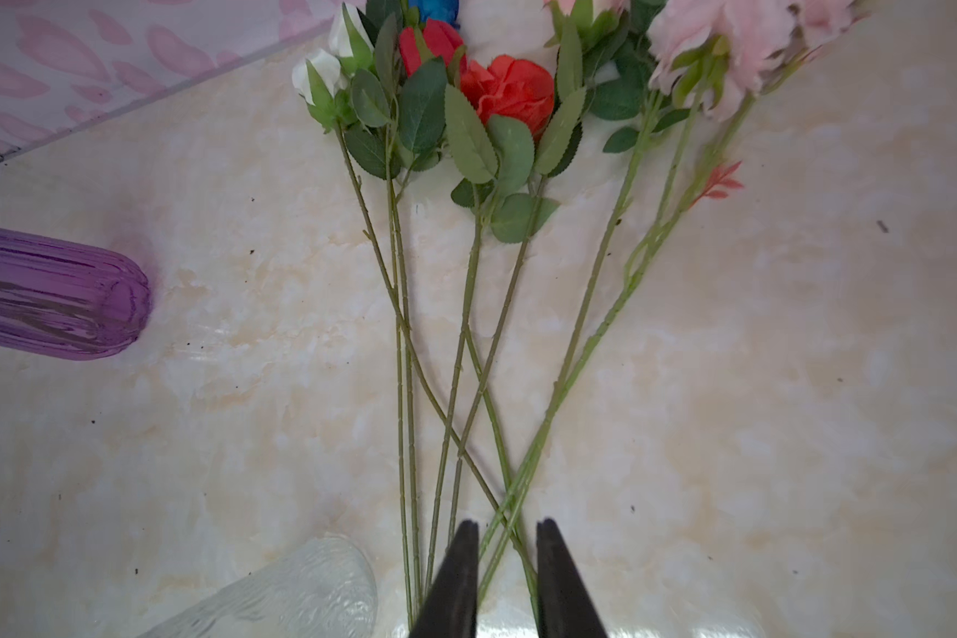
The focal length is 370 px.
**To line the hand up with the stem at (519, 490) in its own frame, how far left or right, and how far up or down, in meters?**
Right 0.013 meters / down 0.117 meters.

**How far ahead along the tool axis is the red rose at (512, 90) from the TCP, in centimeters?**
Approx. 23.3 centimeters.

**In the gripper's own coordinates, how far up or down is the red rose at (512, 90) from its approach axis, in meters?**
Up 0.112 meters.

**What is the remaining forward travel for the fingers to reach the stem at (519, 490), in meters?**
Approx. 0.118 meters.

